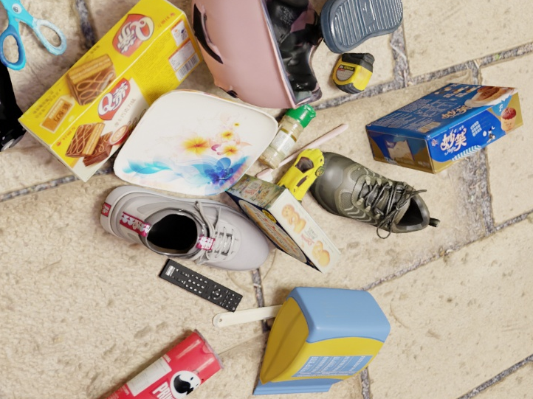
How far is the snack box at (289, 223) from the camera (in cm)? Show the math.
Opposite edges: (241, 176), (331, 268)
Physical size across the line of sight ≈ 18.7 cm
Size in pixels = sqrt((331 - 241)^2 + (268 - 176)^2) = 129 px
Focal length ≈ 680 px
Distance = focal length * physical size / size in pixels = 680 * 18.7 / 129 = 98.6 cm
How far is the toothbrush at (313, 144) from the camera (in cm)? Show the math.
Opposite edges: (260, 178), (348, 126)
Physical size across the line of sight ≈ 16.2 cm
Size in pixels = sqrt((348 - 260)^2 + (178 - 126)^2) = 102 px
Distance = focal length * physical size / size in pixels = 680 * 16.2 / 102 = 108.0 cm
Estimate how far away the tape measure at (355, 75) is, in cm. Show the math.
Opposite edges: (331, 73), (372, 73)
Physical size across the line of sight ≈ 6.4 cm
Size in pixels = 372 - 331 = 41 px
Distance = focal length * physical size / size in pixels = 680 * 6.4 / 41 = 106.1 cm
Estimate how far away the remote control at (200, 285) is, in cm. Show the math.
Opposite edges: (163, 267), (238, 305)
Physical size across the line of sight ≈ 12.6 cm
Size in pixels = sqrt((238 - 163)^2 + (305 - 267)^2) = 84 px
Distance = focal length * physical size / size in pixels = 680 * 12.6 / 84 = 102.0 cm
